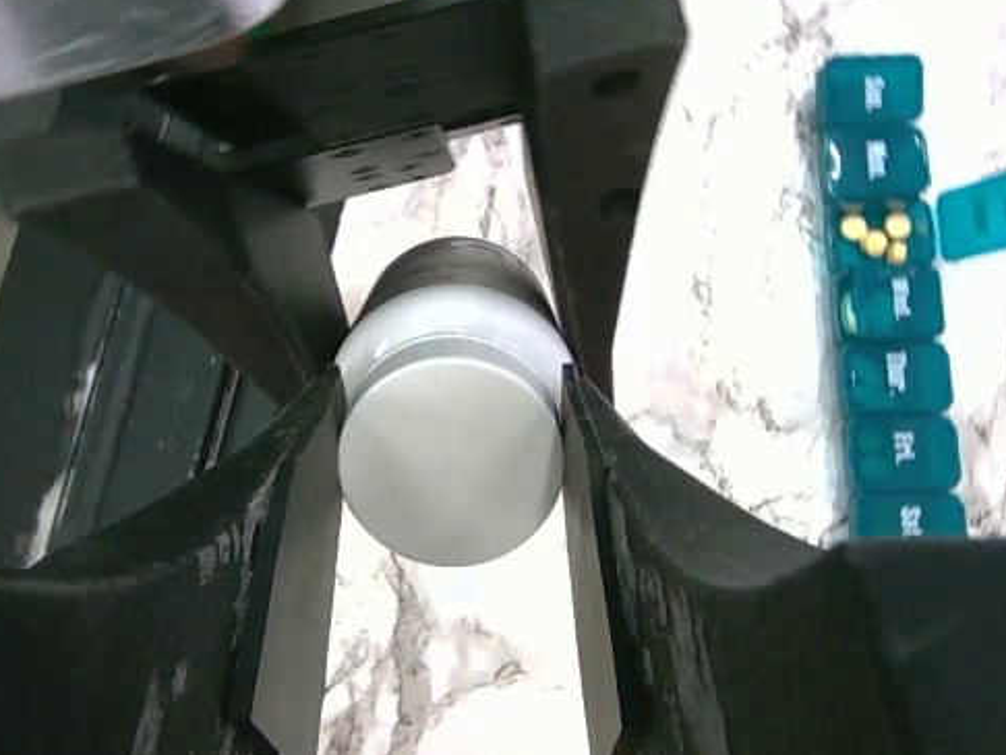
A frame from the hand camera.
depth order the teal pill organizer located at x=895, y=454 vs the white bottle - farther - the teal pill organizer
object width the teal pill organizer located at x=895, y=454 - 2.8 centimeters
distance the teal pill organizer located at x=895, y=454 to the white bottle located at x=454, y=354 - 24.3 centimeters
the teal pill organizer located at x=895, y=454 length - 4.1 centimeters
